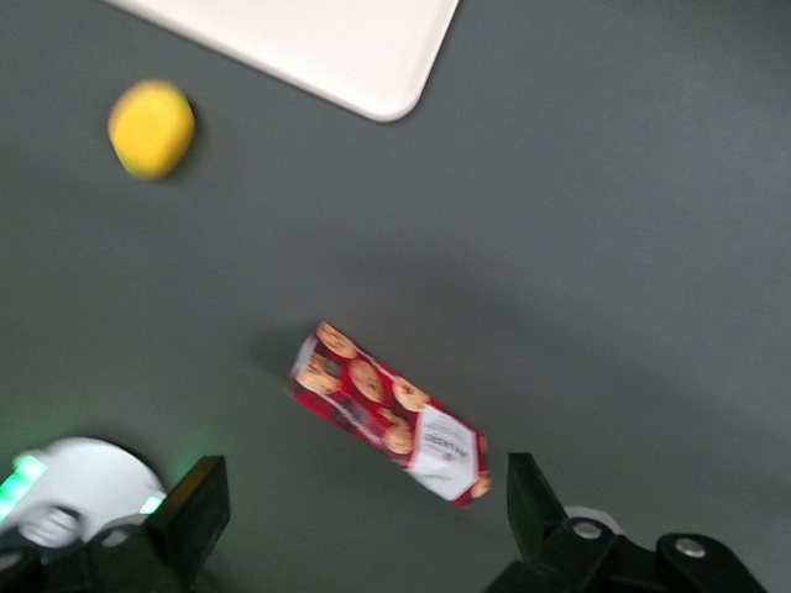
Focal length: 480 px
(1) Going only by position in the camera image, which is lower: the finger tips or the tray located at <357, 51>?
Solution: the finger tips
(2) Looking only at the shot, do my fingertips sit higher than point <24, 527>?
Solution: yes
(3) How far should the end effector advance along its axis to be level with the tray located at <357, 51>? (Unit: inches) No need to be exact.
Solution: 12 in
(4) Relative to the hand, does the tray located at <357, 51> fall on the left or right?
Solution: left
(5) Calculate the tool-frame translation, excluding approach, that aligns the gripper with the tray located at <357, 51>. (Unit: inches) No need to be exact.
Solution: 1 in left, 9 in up
